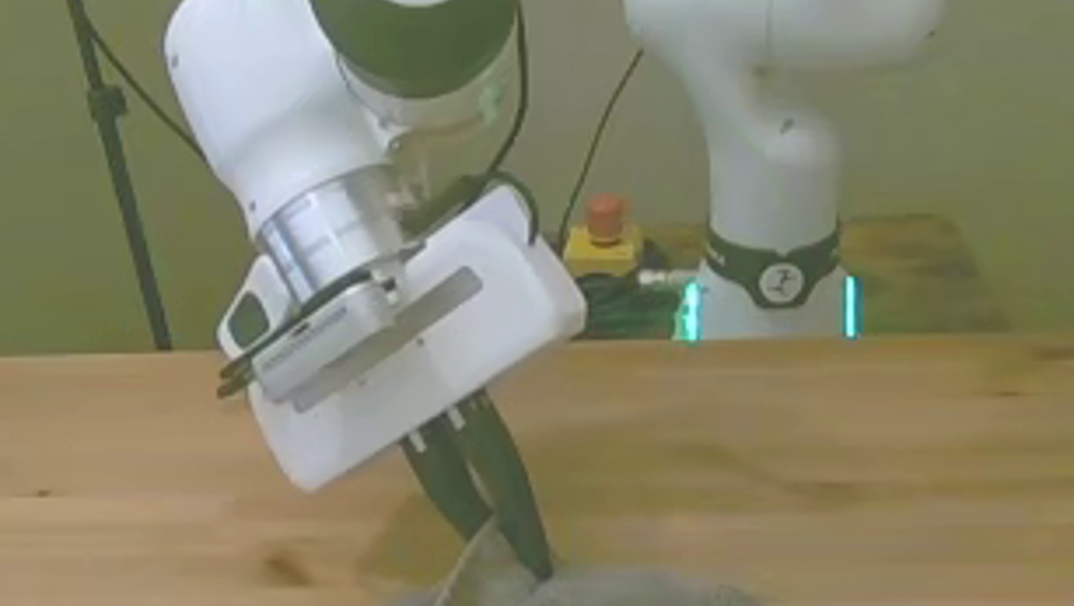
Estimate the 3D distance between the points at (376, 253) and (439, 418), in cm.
9.0
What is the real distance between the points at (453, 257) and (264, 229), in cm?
10.0
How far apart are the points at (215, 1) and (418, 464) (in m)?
0.25
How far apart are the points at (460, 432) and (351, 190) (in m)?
0.13
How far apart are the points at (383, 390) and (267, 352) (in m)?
0.07
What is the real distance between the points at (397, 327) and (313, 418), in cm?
7.6
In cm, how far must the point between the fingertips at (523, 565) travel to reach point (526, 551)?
1.6
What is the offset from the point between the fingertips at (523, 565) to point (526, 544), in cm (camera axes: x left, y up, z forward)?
-0.2, 1.2, -1.2
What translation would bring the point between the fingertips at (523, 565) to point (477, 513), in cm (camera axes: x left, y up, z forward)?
2.4, 2.8, -0.2
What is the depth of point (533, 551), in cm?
71.5
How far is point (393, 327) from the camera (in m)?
0.71
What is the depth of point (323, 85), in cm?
69.7
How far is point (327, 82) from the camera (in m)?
0.70
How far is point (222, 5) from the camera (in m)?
0.69
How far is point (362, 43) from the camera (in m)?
0.62
